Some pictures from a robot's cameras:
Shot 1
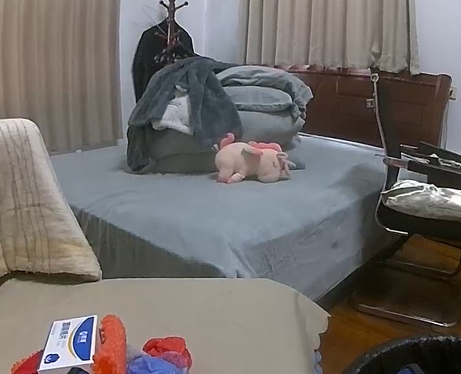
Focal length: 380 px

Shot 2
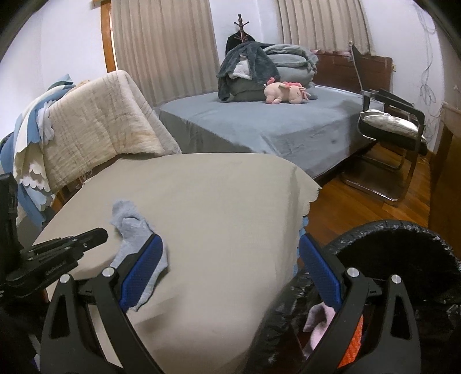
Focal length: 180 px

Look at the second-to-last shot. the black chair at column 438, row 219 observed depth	1.16 m
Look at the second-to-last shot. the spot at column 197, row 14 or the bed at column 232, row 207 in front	the bed at column 232, row 207
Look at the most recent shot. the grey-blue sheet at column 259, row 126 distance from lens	0.65 m
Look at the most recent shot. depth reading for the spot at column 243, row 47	1.09 m
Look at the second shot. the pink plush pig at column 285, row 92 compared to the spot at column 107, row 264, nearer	the spot at column 107, row 264
